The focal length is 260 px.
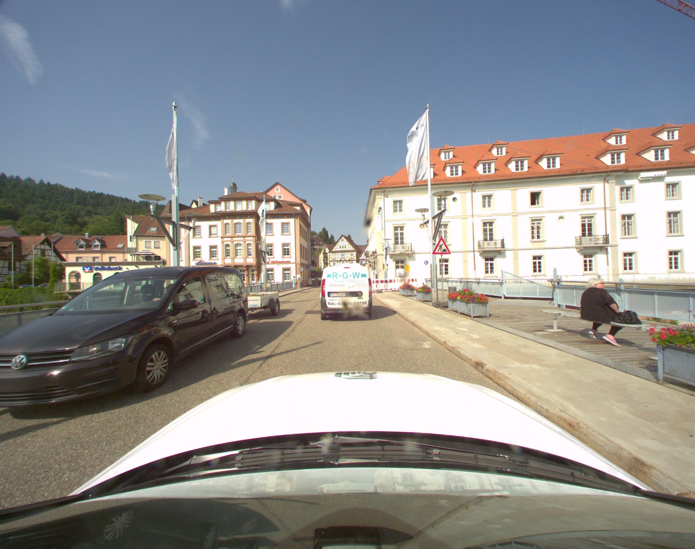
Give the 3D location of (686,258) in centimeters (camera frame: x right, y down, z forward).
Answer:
(3087, -136, 2404)

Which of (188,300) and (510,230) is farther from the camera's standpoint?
(510,230)

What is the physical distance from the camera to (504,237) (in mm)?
25939

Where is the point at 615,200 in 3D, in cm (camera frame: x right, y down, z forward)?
(2489, -671, 2458)

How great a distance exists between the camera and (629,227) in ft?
82.0

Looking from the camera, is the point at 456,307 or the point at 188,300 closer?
the point at 188,300

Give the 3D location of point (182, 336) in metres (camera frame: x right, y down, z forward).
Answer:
(-2.82, 1.05, 4.33)

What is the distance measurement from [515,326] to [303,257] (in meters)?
35.5

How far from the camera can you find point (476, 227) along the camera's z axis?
86.7ft

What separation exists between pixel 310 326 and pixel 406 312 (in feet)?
12.2

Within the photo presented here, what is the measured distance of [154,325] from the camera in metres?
3.79

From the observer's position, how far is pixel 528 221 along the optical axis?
84.3 ft

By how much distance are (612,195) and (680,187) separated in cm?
590

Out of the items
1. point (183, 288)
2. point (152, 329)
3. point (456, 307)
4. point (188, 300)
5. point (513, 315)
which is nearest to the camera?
point (152, 329)

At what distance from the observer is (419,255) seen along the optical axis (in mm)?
27189

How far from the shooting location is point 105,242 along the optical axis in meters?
64.2

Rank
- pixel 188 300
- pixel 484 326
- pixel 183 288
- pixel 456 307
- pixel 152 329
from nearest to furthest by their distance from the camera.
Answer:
pixel 152 329 < pixel 188 300 < pixel 183 288 < pixel 484 326 < pixel 456 307

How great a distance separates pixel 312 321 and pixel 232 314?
2987mm

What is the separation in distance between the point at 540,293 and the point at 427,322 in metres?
7.85

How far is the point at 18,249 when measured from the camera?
45647mm

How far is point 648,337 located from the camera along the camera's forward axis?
329 cm

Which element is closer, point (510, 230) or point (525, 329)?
point (525, 329)

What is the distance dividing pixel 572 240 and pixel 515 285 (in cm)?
1865
